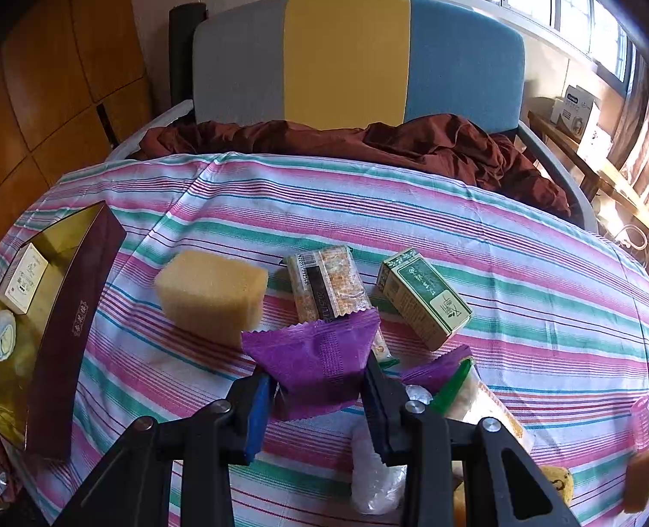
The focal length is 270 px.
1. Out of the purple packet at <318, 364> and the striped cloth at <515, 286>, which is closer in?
The purple packet.
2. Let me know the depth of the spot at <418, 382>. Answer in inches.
5.4 in.
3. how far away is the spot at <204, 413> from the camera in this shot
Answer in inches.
2.6 in.
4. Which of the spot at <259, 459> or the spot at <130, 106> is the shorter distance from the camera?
The spot at <259, 459>.
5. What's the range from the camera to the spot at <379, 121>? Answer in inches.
28.2 in.
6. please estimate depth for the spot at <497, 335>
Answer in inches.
7.0 in.
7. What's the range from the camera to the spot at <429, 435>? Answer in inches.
2.3 in.
